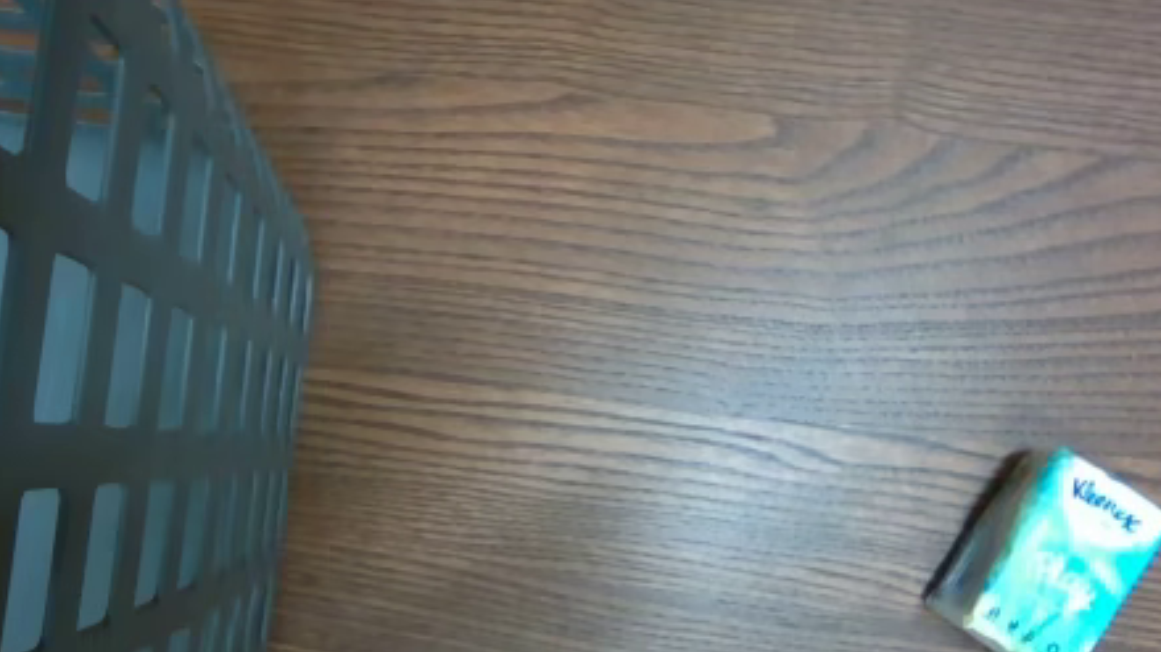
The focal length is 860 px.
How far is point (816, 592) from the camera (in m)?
0.337
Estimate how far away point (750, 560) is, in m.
0.338
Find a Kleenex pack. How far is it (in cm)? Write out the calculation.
Position in the image: (1054, 555)
Endpoints: (993, 647), (1107, 476)
Apparent span = sqrt((1107 - 993)^2 + (647 - 476)^2) = 206 px
Actual span ≈ 7.5 cm
Distance = focal length * actual span / apparent span = 860 * 7.5 / 206 = 31.3 cm
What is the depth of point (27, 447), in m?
0.119
